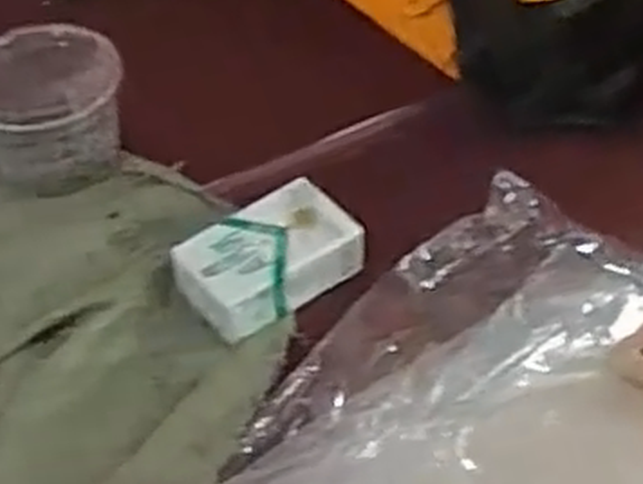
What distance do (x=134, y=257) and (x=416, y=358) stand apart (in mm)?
195

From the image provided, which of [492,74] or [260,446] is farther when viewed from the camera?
[492,74]

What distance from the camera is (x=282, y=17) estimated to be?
0.91 metres

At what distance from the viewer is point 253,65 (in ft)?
3.01

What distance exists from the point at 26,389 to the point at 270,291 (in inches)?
6.29

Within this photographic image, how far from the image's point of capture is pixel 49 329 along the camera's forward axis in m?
0.65

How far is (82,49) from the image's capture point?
74.5cm

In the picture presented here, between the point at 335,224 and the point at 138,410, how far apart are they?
170 millimetres

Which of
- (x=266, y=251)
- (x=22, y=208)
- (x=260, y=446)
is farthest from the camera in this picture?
(x=22, y=208)

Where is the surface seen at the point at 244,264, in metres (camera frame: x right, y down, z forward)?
(-0.047, 0.014, 0.653)

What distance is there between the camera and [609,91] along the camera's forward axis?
2.571ft

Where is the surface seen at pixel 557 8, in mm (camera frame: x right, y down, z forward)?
(171, -169, 779)

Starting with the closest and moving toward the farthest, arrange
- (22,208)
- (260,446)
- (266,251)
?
(260,446) → (266,251) → (22,208)

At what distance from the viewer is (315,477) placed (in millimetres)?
547

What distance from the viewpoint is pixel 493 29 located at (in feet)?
2.58

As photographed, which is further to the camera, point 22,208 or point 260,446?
point 22,208

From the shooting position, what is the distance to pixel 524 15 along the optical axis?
781mm

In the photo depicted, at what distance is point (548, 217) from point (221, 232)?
214 mm

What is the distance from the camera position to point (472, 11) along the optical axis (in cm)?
78.4

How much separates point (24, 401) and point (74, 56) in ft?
0.81

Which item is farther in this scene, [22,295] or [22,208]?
[22,208]

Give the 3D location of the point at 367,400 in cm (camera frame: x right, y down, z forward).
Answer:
(2.6, 9.1, 60.9)

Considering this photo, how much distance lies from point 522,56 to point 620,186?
0.390 feet
